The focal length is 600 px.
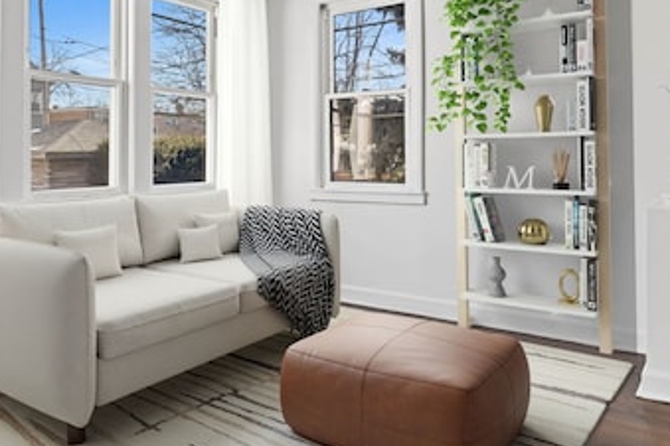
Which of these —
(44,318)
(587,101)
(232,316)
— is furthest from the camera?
(587,101)

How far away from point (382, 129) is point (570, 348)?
175 cm

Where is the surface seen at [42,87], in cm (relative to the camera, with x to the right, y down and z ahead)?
(-166, -76, 313)

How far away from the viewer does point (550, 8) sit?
12.2 ft

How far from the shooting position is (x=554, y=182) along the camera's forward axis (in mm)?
3717

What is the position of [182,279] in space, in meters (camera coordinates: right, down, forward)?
(-0.75, 0.27, 2.89)

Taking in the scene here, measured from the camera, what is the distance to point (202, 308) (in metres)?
2.66

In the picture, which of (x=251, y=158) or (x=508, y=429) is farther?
(x=251, y=158)

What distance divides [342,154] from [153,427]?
104 inches

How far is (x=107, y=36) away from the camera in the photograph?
3.54 meters

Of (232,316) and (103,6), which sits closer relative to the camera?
(232,316)

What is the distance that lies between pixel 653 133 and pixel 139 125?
114 inches

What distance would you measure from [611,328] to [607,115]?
3.79 feet

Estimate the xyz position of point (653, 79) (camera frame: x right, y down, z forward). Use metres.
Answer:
(1.62, -0.77, 3.43)

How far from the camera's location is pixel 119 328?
7.38 feet

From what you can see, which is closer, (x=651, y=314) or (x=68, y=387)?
(x=68, y=387)

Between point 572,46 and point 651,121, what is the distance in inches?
21.8

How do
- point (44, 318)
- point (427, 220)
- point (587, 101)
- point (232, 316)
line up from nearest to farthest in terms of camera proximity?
point (44, 318) < point (232, 316) < point (587, 101) < point (427, 220)

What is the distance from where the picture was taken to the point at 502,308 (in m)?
4.01

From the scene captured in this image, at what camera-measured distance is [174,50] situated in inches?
159

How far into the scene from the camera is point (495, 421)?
218cm

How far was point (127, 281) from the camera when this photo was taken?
281cm

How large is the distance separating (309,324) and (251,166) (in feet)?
5.24
